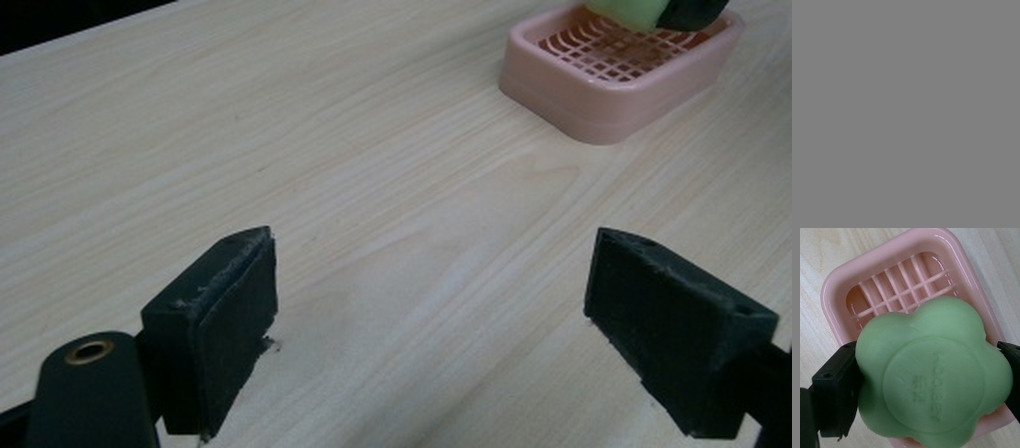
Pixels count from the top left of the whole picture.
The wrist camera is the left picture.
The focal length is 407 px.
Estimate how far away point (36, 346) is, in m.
0.164
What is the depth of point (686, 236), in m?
0.180
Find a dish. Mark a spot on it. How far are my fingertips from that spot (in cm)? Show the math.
Where the fingertips would meet: pixel (430, 251), depth ≈ 11.4 cm
Dish: pixel (605, 103), depth ≈ 20.3 cm
Ahead = object depth − fingertip depth = 20.3 − 11.4 = 8.9 cm
Right of the fingertips ≈ 9.6 cm
Down from the fingertips ≈ -6.8 cm
Total distance = √(ahead² + right² + down²) = √(8.9² + 9.6² + (-6.8)²) = 14.8 cm
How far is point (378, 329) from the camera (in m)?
0.162
